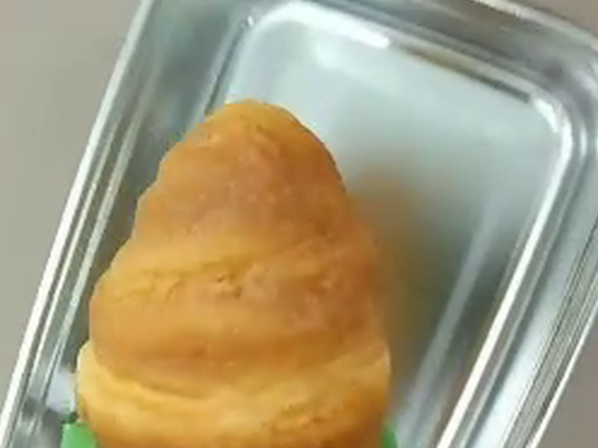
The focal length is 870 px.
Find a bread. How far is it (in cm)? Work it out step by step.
Location: (235, 355)
Opposite edges: (90, 428), (379, 428)
Apparent size = 379 - 90 = 289 px
Real size ≈ 4.1 cm
Depth = focal length · real size / apparent size = 870 · 4.1 / 289 = 12.3 cm
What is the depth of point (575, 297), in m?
0.199
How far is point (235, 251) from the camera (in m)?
0.115
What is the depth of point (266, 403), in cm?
11.2
